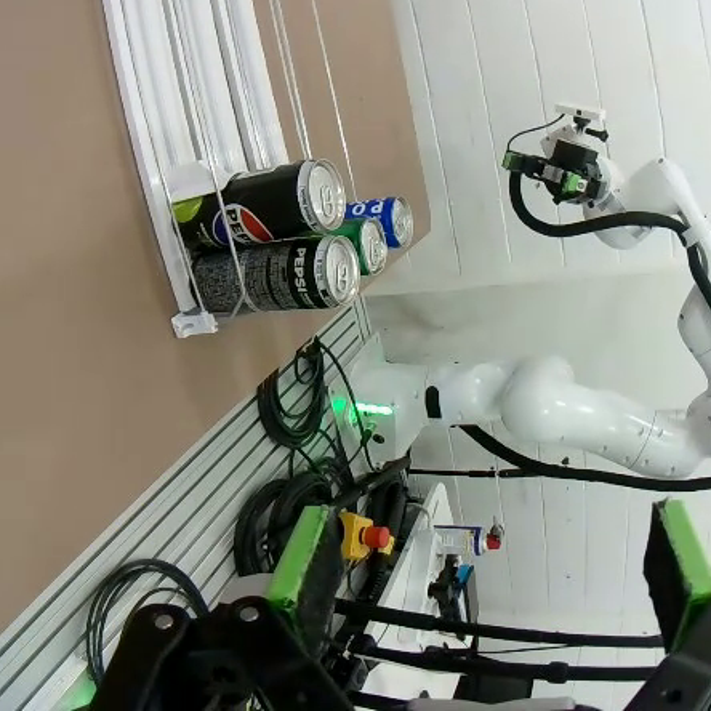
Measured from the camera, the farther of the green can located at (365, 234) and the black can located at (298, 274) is the green can.
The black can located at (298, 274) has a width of 2.0 inches.
